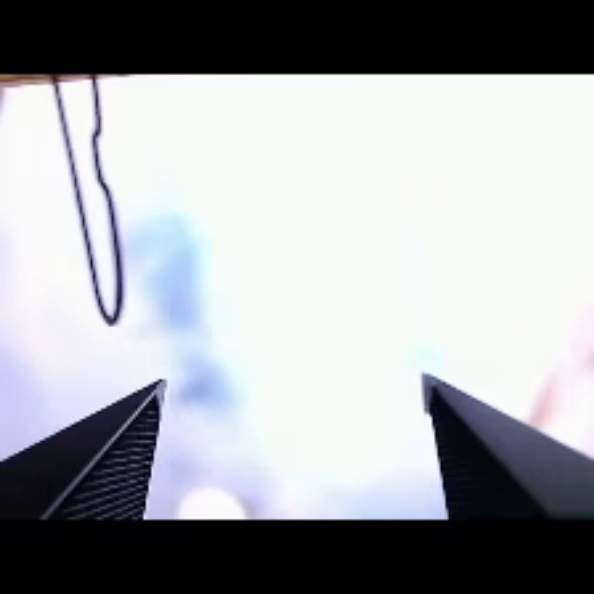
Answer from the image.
Operator: How far does the point at (107, 255) lie from the point of view of this shot?
Robot: 38.0 centimeters
Operator: Let me know the depth of the point at (171, 253).
Robot: 37.2 centimeters
Operator: Quick one: depth of the point at (322, 237)?
Robot: 35.4 centimeters
Operator: For this image, determine the depth of the point at (361, 356).
Robot: 35.6 centimeters
Operator: Distance between the point at (361, 356) and the point at (168, 486) please
Robot: 14.2 centimeters
